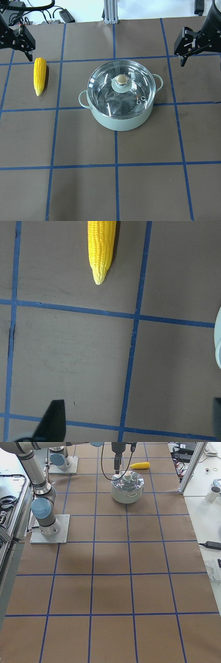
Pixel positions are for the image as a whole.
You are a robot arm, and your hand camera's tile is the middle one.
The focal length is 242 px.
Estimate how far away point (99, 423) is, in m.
0.502
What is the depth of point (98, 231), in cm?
40.8
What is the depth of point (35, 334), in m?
0.477
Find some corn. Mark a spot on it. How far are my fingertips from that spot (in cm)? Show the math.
Where the fingertips would meet: pixel (136, 404), depth ≈ 16.0 cm
Corn: pixel (102, 228), depth ≈ 40.7 cm
Ahead = object depth - fingertip depth = 40.7 - 16.0 = 24.7 cm
Right of the fingertips ≈ -4.0 cm
Down from the fingertips ≈ -20.6 cm
Distance = √(ahead² + right² + down²) = √(24.7² + (-4.0)² + (-20.6)²) = 32.4 cm
